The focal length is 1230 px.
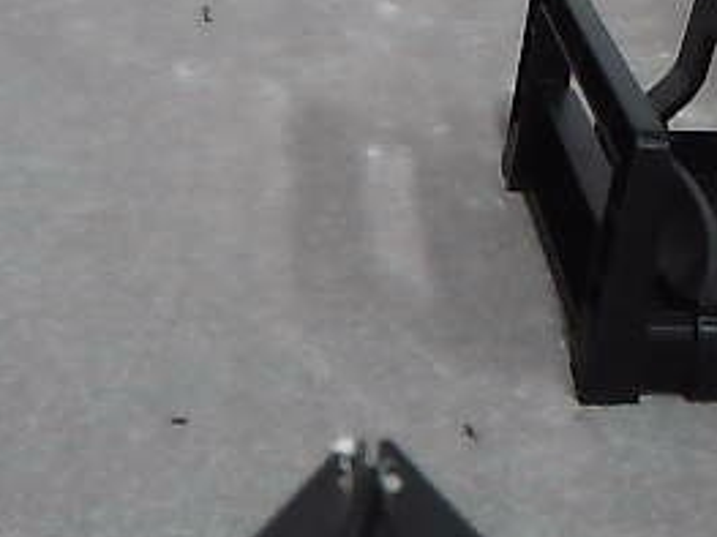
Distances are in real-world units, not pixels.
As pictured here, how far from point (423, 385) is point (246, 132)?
138 mm

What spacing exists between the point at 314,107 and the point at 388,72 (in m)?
0.042

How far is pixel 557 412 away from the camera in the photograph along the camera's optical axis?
315mm

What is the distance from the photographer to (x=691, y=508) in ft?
0.954

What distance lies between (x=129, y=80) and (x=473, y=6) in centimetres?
15.9

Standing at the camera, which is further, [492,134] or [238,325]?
[492,134]

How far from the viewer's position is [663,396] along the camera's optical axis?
32.3 centimetres

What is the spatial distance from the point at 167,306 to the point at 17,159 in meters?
0.093

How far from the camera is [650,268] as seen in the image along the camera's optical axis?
0.299 metres

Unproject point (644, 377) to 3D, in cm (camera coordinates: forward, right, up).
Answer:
(31.9, 7.4, -2.8)

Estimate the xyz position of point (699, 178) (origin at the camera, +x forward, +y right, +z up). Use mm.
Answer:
(400, 111, 29)

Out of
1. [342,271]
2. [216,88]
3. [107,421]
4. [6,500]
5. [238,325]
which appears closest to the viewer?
[6,500]

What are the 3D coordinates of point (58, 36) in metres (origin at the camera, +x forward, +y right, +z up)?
(0.469, -0.114, 0.088)

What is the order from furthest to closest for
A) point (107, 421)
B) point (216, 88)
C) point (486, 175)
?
point (216, 88) > point (486, 175) > point (107, 421)

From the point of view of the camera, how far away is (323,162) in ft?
1.338

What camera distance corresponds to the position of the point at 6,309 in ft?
1.092

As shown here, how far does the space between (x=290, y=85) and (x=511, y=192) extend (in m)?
0.099

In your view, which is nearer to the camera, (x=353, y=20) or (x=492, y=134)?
(x=492, y=134)

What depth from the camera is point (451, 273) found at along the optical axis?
1.186 ft

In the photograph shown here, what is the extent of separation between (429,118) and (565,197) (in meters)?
0.092

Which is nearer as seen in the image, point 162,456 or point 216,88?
point 162,456

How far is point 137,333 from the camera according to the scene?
1.077 ft

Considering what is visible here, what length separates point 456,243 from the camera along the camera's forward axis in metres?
0.374
